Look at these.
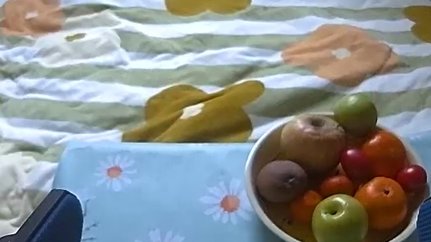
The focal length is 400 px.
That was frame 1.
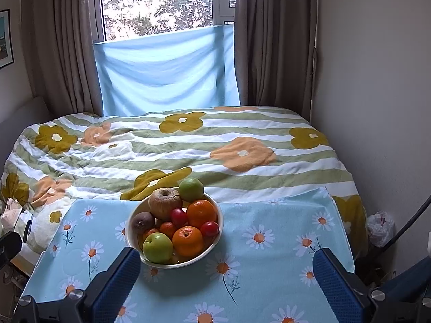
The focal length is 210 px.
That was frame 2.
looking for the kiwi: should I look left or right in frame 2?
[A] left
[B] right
A
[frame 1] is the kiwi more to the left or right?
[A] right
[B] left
A
